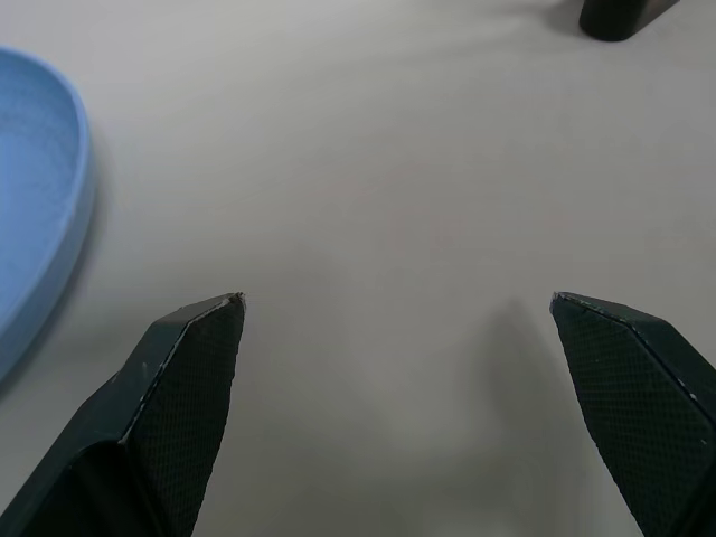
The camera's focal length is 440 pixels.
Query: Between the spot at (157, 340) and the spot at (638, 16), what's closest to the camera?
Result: spot at (157, 340)
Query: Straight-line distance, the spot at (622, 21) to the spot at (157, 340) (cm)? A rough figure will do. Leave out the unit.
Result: 22
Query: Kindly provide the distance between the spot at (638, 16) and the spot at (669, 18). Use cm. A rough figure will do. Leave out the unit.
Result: 2
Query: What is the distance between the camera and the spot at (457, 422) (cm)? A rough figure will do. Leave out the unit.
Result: 10
